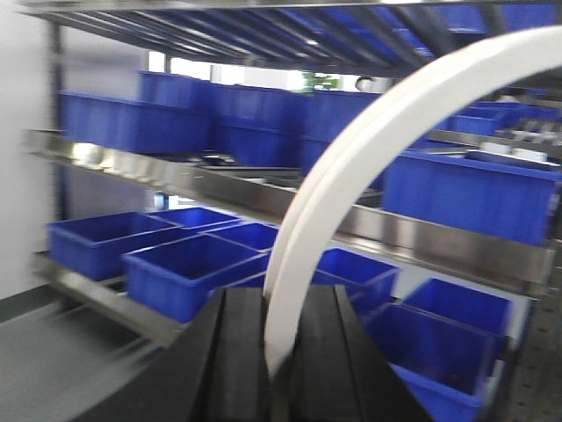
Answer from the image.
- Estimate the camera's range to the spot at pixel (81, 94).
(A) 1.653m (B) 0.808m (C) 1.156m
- A
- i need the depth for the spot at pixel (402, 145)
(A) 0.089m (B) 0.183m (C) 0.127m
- A
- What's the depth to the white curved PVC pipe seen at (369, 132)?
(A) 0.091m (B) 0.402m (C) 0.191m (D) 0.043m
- A
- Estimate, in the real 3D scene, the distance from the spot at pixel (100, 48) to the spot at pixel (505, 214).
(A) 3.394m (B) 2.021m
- B
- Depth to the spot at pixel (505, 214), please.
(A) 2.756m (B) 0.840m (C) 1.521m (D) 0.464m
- B
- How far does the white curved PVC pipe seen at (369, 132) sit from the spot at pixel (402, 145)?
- 0.007m
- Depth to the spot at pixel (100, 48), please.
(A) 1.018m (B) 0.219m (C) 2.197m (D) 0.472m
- C
